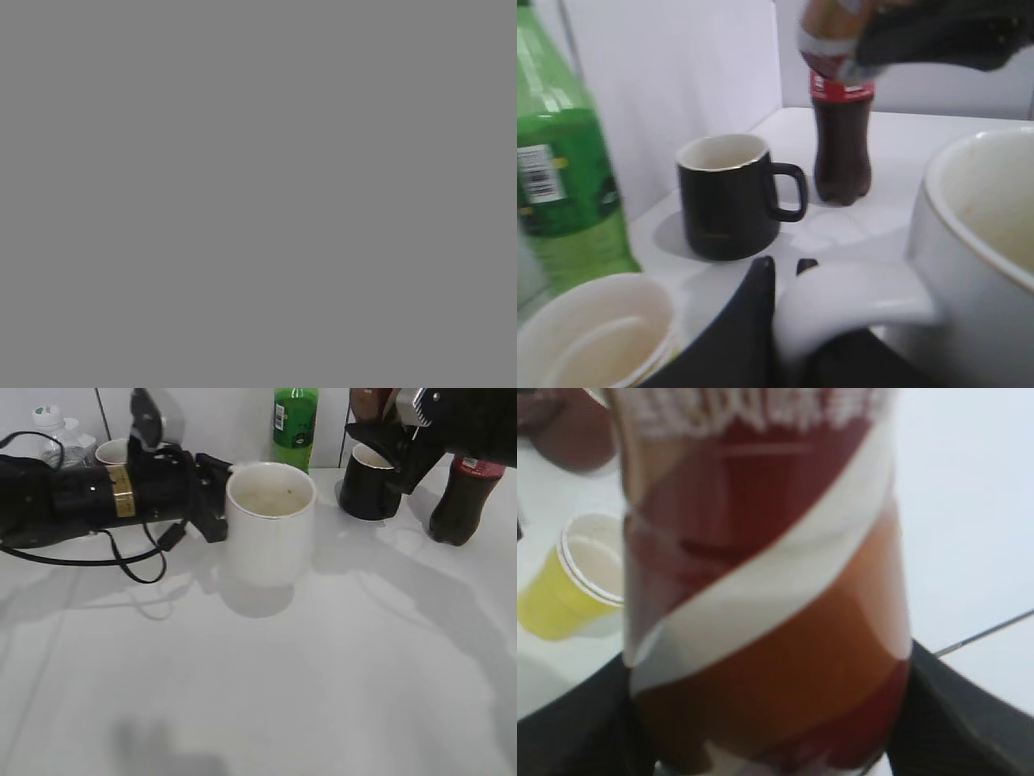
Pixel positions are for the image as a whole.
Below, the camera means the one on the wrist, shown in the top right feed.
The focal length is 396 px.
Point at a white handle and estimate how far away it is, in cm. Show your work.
Position in the image: (857, 302)
Opposite edges: (775, 322), (921, 282)
Size in the image = √((921 − 775)² + (322 − 282)²) = 151 px
Real size ≈ 2.9 cm
Distance = focal length × real size ÷ size in the image = 396 × 2.9 ÷ 151 = 7.6 cm
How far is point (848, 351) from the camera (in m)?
0.07
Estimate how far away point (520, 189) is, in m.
0.21
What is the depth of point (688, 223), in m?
0.34
